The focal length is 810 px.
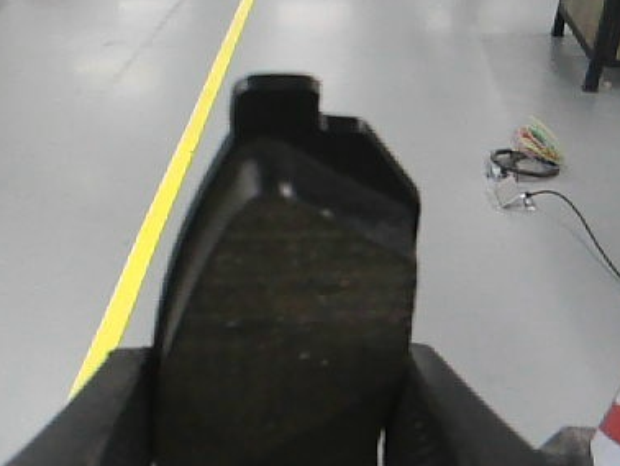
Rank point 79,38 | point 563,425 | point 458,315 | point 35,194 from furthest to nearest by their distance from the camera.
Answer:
point 79,38 → point 35,194 → point 458,315 → point 563,425

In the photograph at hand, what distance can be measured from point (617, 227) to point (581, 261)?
0.721 feet

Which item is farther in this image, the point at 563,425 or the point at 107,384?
the point at 563,425

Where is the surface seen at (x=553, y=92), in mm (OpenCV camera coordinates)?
(861, -499, 2910)

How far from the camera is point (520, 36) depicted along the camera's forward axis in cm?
340.5

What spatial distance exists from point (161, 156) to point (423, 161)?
782 millimetres

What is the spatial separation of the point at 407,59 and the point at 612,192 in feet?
3.64

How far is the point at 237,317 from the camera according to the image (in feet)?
0.35

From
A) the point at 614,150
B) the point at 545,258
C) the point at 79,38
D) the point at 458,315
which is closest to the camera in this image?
the point at 458,315

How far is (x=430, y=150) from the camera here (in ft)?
8.17

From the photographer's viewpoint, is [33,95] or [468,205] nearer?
[468,205]

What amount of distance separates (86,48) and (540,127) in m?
1.75

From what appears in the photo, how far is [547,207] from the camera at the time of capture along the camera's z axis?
2.22 m

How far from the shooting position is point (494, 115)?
2730 millimetres

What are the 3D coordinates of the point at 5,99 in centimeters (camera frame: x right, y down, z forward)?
(-104.0, -45.7, 271.3)

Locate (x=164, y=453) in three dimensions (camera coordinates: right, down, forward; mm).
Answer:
(-21, 32, 117)

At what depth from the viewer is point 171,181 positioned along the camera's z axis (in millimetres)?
2236

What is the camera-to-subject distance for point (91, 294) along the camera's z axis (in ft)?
5.91

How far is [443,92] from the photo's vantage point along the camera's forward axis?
9.437 ft

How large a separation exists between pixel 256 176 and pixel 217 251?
11mm

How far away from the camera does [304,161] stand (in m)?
0.11

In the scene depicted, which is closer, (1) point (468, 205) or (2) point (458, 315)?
(2) point (458, 315)

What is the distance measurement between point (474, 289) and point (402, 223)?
1.83 m
